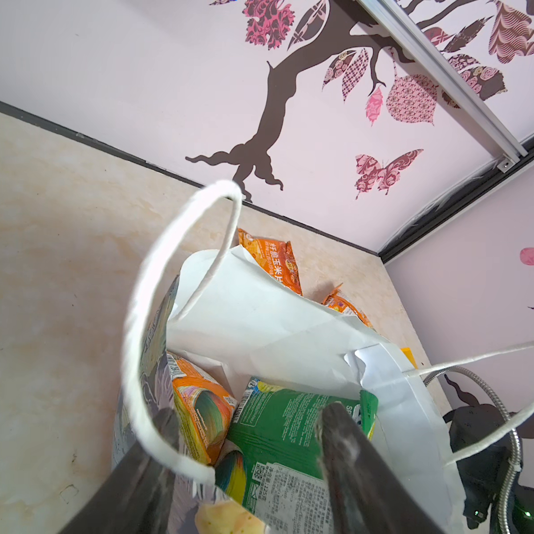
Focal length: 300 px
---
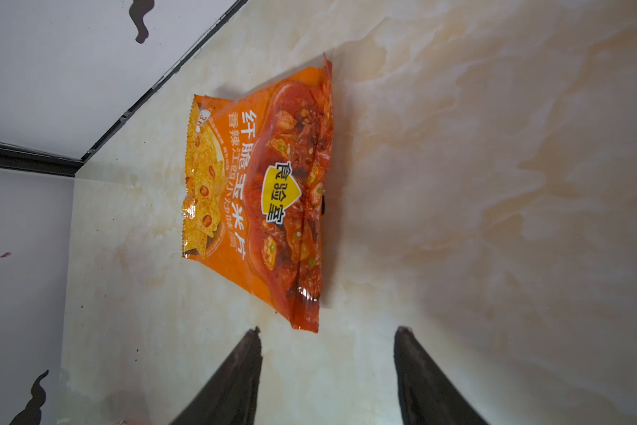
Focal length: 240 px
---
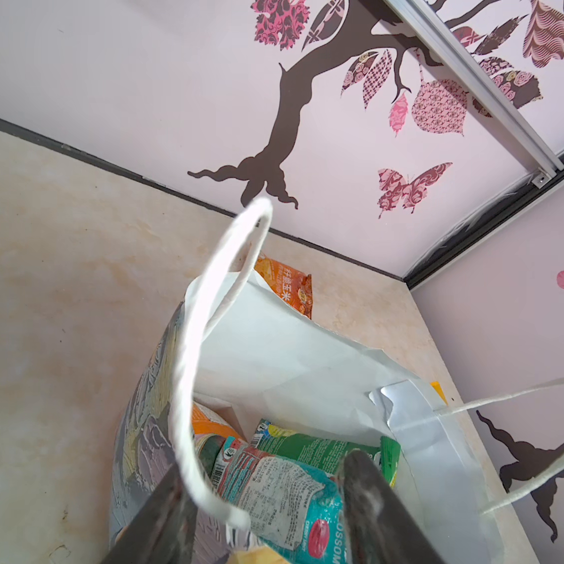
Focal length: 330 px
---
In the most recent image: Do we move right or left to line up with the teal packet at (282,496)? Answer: Right.
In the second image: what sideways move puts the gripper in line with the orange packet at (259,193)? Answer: 0.037 m to the left.
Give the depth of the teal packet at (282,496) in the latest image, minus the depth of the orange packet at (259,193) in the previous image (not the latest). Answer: 0.084 m.
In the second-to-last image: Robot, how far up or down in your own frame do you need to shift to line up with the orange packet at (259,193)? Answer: 0.029 m up.
